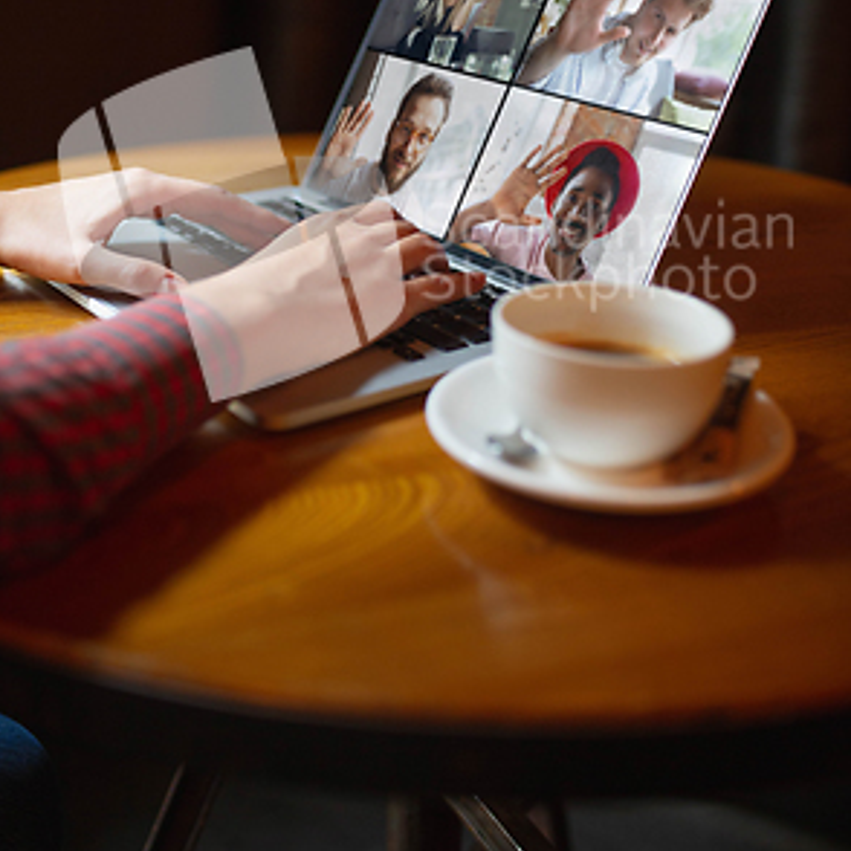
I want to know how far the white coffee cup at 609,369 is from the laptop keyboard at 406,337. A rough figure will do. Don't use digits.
one hundred sixty-six millimetres

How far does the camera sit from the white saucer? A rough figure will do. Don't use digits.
five hundred sixty-seven millimetres

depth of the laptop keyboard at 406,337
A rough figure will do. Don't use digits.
six hundred ninety-eight millimetres

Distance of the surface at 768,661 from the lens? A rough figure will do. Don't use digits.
five hundred eleven millimetres

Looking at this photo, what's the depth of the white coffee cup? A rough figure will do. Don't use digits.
five hundred forty-seven millimetres

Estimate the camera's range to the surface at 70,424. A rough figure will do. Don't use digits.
five hundred fifty-seven millimetres

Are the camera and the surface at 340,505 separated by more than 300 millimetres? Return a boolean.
true

